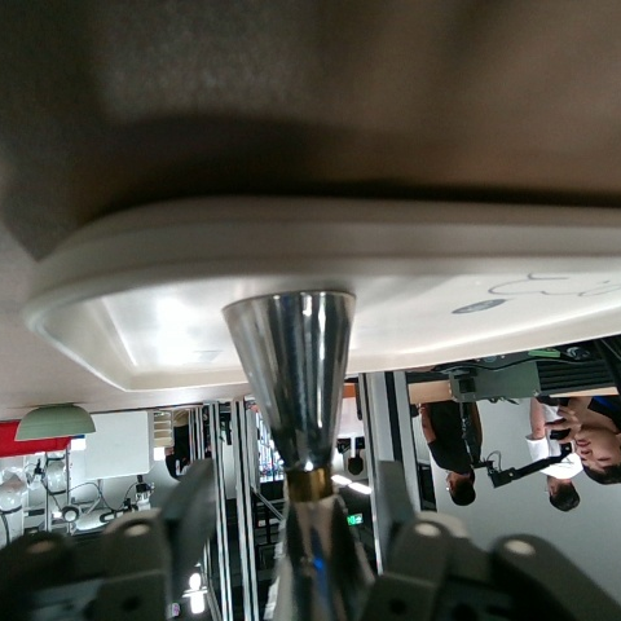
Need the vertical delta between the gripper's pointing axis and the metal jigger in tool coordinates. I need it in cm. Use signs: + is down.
-6.0
